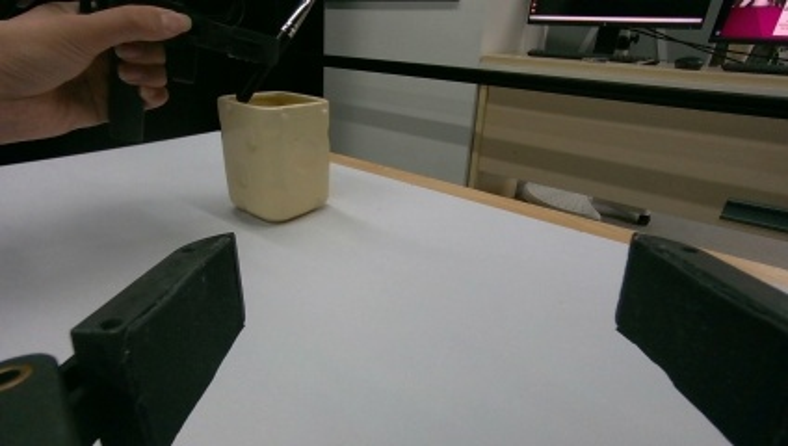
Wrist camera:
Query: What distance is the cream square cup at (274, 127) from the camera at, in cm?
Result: Approximately 34.1 centimeters.
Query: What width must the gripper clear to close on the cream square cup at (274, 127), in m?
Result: Somewhere near 0.095 meters.
